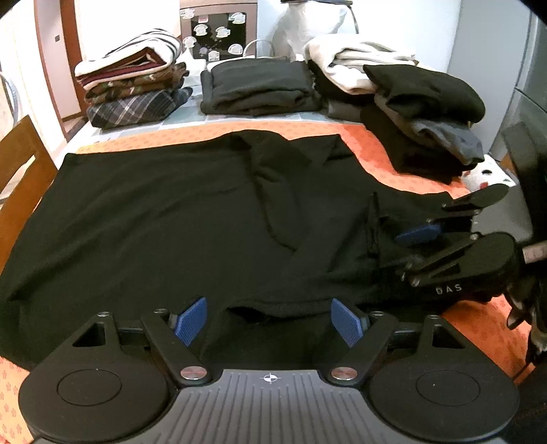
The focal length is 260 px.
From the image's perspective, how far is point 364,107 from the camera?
460 millimetres

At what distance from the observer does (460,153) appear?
0.31 m

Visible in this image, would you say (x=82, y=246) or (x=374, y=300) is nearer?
(x=374, y=300)

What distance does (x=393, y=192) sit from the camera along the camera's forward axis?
332mm

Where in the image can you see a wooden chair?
(29, 188)

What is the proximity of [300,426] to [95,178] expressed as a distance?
1.425 feet

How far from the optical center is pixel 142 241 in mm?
265

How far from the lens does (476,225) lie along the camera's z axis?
0.525 feet

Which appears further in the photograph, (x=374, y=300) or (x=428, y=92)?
(x=428, y=92)

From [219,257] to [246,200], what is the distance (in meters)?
0.09

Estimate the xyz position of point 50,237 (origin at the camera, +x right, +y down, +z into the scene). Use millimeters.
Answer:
(-305, 0, 257)

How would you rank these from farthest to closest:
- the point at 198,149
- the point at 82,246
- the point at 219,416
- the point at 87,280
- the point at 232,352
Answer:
1. the point at 198,149
2. the point at 82,246
3. the point at 87,280
4. the point at 232,352
5. the point at 219,416

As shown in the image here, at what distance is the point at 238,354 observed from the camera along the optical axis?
0.20m

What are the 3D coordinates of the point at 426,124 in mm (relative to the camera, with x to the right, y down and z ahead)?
(228, -166, 298)

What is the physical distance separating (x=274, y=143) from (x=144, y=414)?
0.36m

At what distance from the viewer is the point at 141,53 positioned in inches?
13.80

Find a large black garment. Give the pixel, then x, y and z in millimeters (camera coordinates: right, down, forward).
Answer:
(164,212), at (-129, -32, 293)

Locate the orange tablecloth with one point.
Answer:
(373,143)

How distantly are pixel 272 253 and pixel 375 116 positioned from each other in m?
0.36

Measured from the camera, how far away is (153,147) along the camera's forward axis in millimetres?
383
